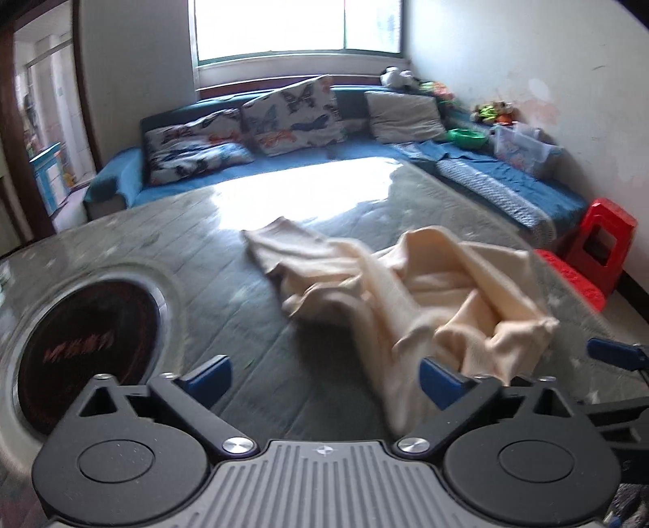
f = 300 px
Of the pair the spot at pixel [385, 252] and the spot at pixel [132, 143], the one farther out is the spot at pixel [132, 143].
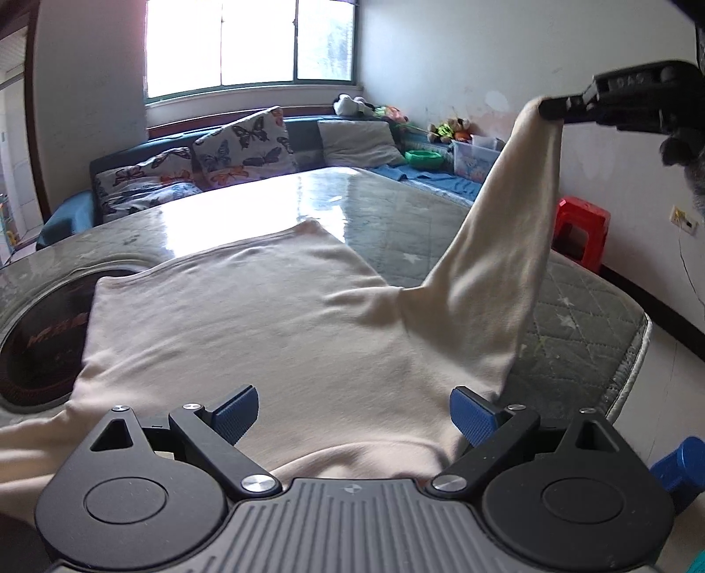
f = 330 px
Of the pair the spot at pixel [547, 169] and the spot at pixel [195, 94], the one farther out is the spot at pixel [195, 94].
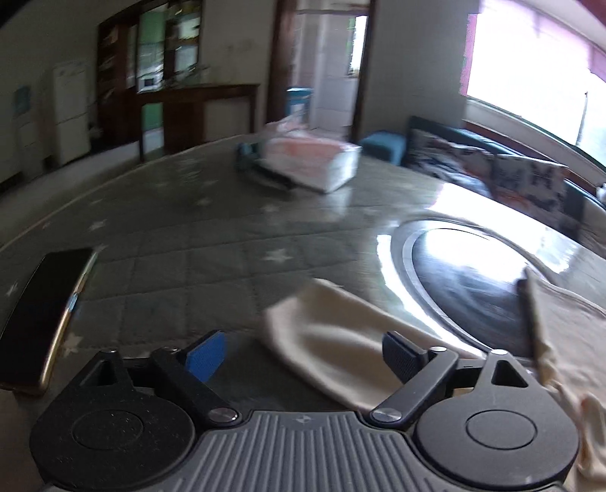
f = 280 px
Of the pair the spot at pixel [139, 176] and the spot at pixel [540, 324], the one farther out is the spot at pixel [139, 176].
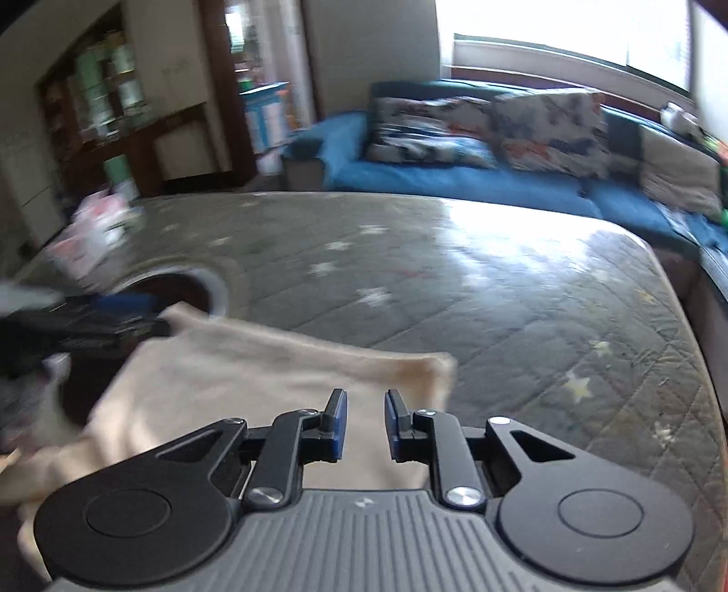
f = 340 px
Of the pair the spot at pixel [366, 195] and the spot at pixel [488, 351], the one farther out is the spot at pixel [366, 195].
